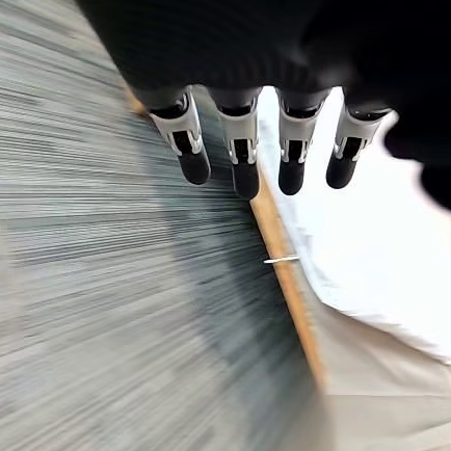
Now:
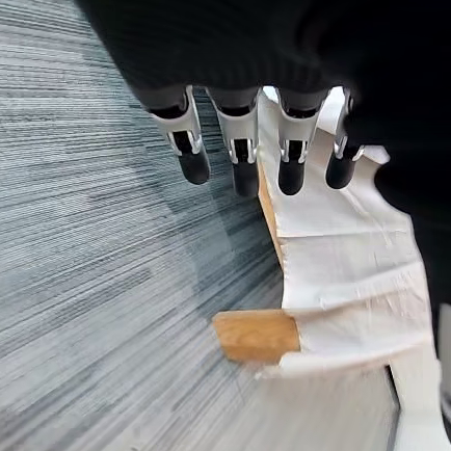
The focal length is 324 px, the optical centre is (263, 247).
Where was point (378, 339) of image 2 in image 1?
out of view
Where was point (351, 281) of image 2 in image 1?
[401, 435]
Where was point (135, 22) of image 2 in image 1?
on the gripper
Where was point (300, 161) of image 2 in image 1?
on the gripper
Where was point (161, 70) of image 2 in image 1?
on the gripper
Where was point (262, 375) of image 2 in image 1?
out of view
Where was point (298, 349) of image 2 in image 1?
out of view
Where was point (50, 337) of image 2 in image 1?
out of view
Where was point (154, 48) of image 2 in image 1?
on the gripper
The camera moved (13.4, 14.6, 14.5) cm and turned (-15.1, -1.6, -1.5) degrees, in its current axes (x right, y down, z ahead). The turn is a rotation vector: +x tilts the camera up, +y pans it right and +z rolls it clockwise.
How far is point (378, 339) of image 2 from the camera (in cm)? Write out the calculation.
In image 1: out of view, so can't triangulate
Estimated depth ≈ 63.5 cm
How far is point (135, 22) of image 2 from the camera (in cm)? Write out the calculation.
In image 1: it moves with the camera, so can't triangulate
Estimated depth ≈ 6.6 cm
